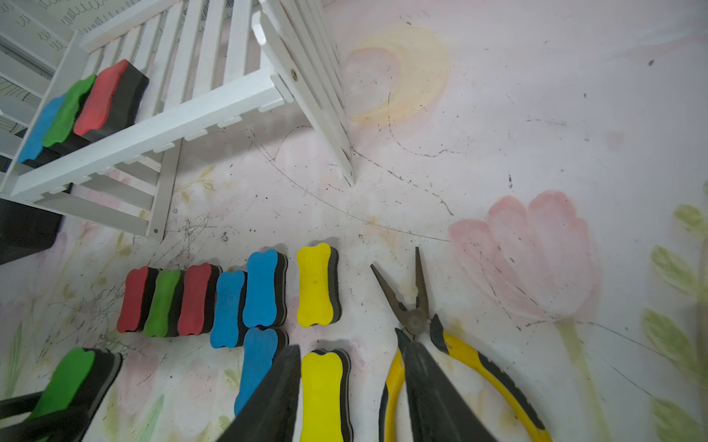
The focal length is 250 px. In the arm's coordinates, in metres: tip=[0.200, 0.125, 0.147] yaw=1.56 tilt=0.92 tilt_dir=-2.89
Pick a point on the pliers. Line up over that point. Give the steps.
Pliers: at (414, 319)
Going straight down, the gripper lands at: (402, 344)
Offset right in the picture: about 0.013 m
Offset up in the picture: about 0.018 m
Picture right, in the arm's axes = (cos(yaw), sin(yaw)) = (cos(1.56), sin(1.56)) = (0.011, 1.000)
Picture up, in the arm's axes = (-sin(yaw), cos(yaw)) = (-1.000, 0.011)
Move = offset right * picture right + offset up * picture up = 0.013 * (0.011, 1.000) + 0.018 * (-1.000, 0.011) = (-0.018, 0.013) m
Target = tip + move = (0.200, 0.125) + (-0.018, 0.013) = (0.182, 0.138) m
Distance to move = sqrt((-0.018)^2 + 0.013^2) = 0.022 m
Lined up before the move (within 0.02 m)? 0.022 >= 0.02, so no
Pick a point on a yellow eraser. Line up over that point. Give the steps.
Yellow eraser: at (325, 365)
Going straight down, the gripper lands at: (402, 344)
Offset right in the picture: about -0.063 m
Offset up in the picture: about -0.016 m
Picture right, in the arm's axes = (cos(yaw), sin(yaw)) = (cos(1.56), sin(1.56)) = (0.011, 1.000)
Picture up, in the arm's axes = (-sin(yaw), cos(yaw)) = (-1.000, 0.011)
Move = offset right * picture right + offset up * picture up = -0.063 * (0.011, 1.000) + (-0.016) * (-1.000, 0.011) = (0.015, -0.063) m
Target = tip + move = (0.200, 0.125) + (0.015, -0.063) = (0.215, 0.062) m
Distance to move = sqrt(0.015^2 + (-0.063)^2) = 0.065 m
Lined up before the move (within 0.02 m)? 0.065 >= 0.02, so no
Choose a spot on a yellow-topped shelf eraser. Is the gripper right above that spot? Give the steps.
Yellow-topped shelf eraser: at (320, 307)
Going straight down, the gripper lands at: (402, 344)
Offset right in the picture: about -0.067 m
Offset up in the picture: about 0.027 m
Picture right, in the arm's axes = (cos(yaw), sin(yaw)) = (cos(1.56), sin(1.56)) = (0.011, 1.000)
Picture up, in the arm's axes = (-sin(yaw), cos(yaw)) = (-1.000, 0.011)
Move = offset right * picture right + offset up * picture up = -0.067 * (0.011, 1.000) + 0.027 * (-1.000, 0.011) = (-0.028, -0.067) m
Target = tip + move = (0.200, 0.125) + (-0.028, -0.067) = (0.172, 0.058) m
Distance to move = sqrt((-0.028)^2 + (-0.067)^2) = 0.073 m
Lined up (within 0.02 m)? 0.073 >= 0.02, so no
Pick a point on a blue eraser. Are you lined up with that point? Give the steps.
Blue eraser: at (229, 329)
Going straight down, the gripper lands at: (402, 344)
Offset right in the picture: about -0.167 m
Offset up in the picture: about 0.010 m
Picture right, in the arm's axes = (cos(yaw), sin(yaw)) = (cos(1.56), sin(1.56)) = (0.011, 1.000)
Picture up, in the arm's axes = (-sin(yaw), cos(yaw)) = (-1.000, 0.011)
Move = offset right * picture right + offset up * picture up = -0.167 * (0.011, 1.000) + 0.010 * (-1.000, 0.011) = (-0.012, -0.167) m
Target = tip + move = (0.200, 0.125) + (-0.012, -0.167) = (0.188, -0.042) m
Distance to move = sqrt((-0.012)^2 + (-0.167)^2) = 0.167 m
Lined up (within 0.02 m)? 0.167 >= 0.02, so no
